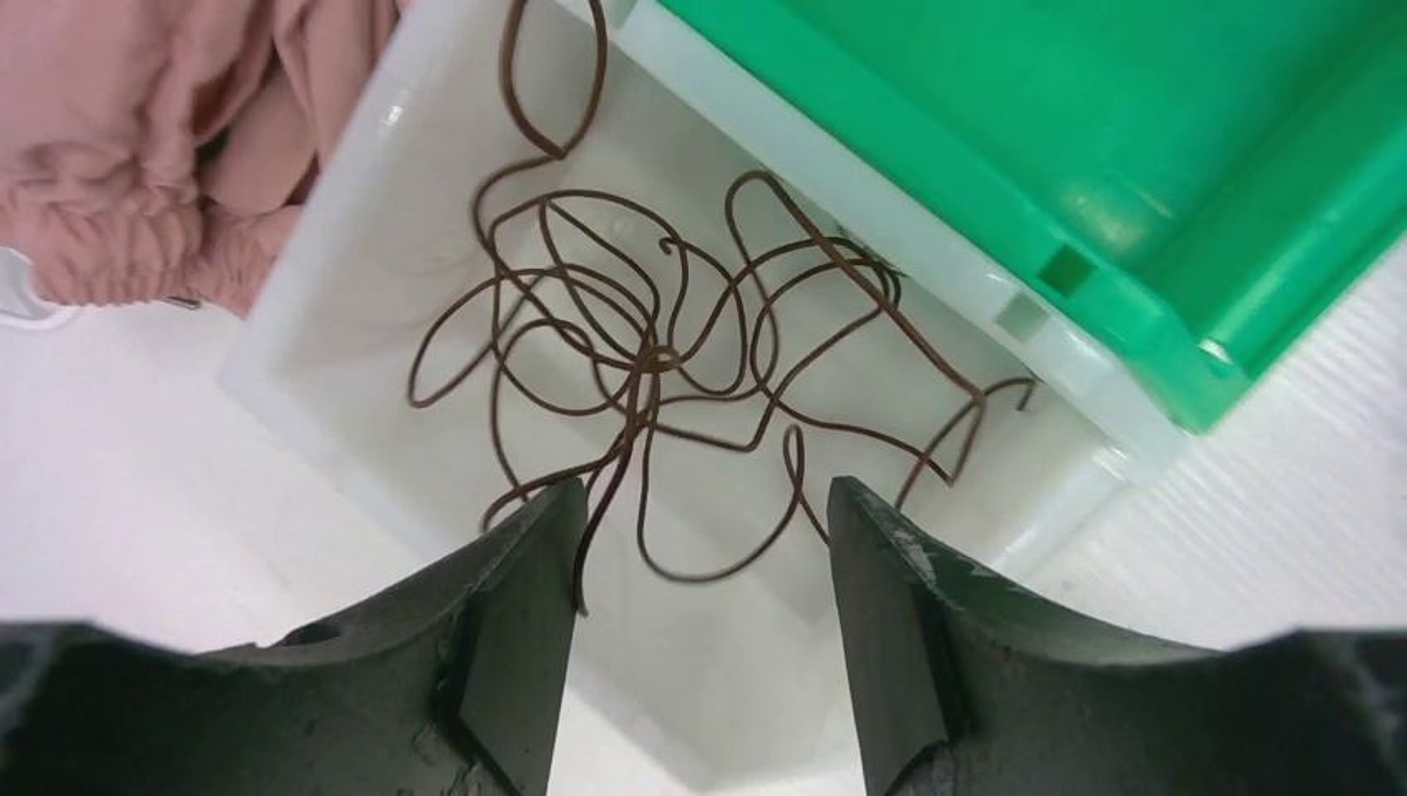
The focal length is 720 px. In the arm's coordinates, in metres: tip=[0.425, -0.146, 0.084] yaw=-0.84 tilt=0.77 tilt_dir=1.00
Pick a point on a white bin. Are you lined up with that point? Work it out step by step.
White bin: at (705, 664)
Where the gripper would land if lowered straight down: (763, 430)
Offset right in the image ≈ -0.004 m
Offset up in the image ≈ -0.048 m
Image right, in the arm's axes = (cos(yaw), sin(yaw)) = (cos(-0.84), sin(-0.84)) = (0.667, -0.745)
Image up, in the arm's axes = (-sin(yaw), cos(yaw)) = (0.745, 0.667)
Move = offset right × image right + offset up × image up = -0.004 × (0.667, -0.745) + (-0.048) × (0.745, 0.667) = (-0.038, -0.029) m
Goal = tip + move = (0.425, -0.146) + (-0.038, -0.029) = (0.387, -0.175) m
Length of the move = √((-0.038)² + (-0.029)²) = 0.048 m
Lined up (within 0.02 m)? 0.048 ≥ 0.02, so no
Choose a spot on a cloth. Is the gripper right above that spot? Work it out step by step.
Cloth: at (138, 78)
Where the gripper would land if lowered straight down: (763, 430)
Offset right in the image ≈ -0.130 m
Offset up in the image ≈ 0.090 m
Image right, in the arm's axes = (cos(yaw), sin(yaw)) = (cos(-0.84), sin(-0.84)) = (0.667, -0.745)
Image up, in the arm's axes = (-sin(yaw), cos(yaw)) = (0.745, 0.667)
Move = offset right × image right + offset up × image up = -0.130 × (0.667, -0.745) + 0.090 × (0.745, 0.667) = (-0.020, 0.157) m
Goal = tip + move = (0.425, -0.146) + (-0.020, 0.157) = (0.405, 0.011) m
Length of the move = √((-0.020)² + 0.157²) = 0.158 m
Lined up (within 0.02 m)? 0.158 ≥ 0.02, so no
